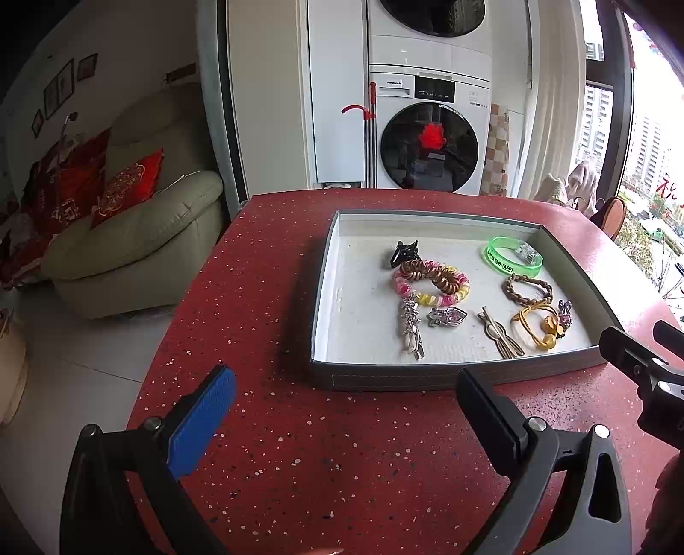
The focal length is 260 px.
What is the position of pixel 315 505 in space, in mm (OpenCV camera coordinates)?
(-17, 124, 115)

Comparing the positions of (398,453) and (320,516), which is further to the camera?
(398,453)

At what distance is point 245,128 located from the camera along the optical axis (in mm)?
787

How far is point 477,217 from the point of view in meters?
0.296

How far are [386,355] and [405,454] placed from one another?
76 mm

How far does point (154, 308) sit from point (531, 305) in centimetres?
134.7

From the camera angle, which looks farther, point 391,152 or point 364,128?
point 391,152

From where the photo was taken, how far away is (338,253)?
296 millimetres

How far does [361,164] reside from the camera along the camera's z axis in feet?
3.890

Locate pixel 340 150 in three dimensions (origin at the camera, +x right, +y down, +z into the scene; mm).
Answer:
(-18, -681, 1142)

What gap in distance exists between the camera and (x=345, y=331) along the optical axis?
21.2 centimetres

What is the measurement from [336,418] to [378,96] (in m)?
1.225

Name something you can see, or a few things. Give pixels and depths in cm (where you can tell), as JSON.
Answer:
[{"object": "gold hairpin", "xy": [500, 333], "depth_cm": 19.4}, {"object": "grey tray", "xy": [385, 378], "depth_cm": 15.5}, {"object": "green bangle", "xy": [515, 256]}, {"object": "brown braided band", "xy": [528, 288]}, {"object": "beaded bracelet", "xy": [432, 282]}, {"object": "beige sofa", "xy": [141, 239], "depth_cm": 66.8}]

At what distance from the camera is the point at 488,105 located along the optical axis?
0.891 m

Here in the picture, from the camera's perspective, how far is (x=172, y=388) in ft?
0.567

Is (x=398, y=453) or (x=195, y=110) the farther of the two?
(x=195, y=110)

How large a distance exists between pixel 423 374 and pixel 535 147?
1.382 m

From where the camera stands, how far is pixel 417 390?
0.169 meters
